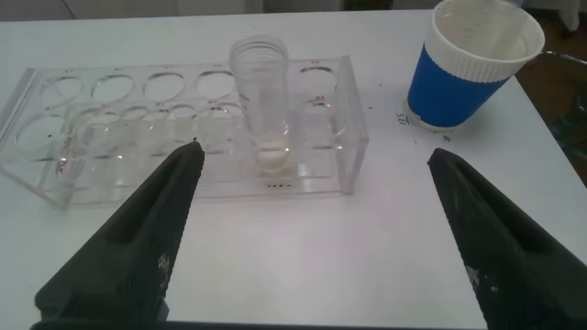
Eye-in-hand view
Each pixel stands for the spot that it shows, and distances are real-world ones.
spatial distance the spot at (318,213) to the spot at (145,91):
0.155 m
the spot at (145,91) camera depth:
0.210 m
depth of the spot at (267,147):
0.208 m
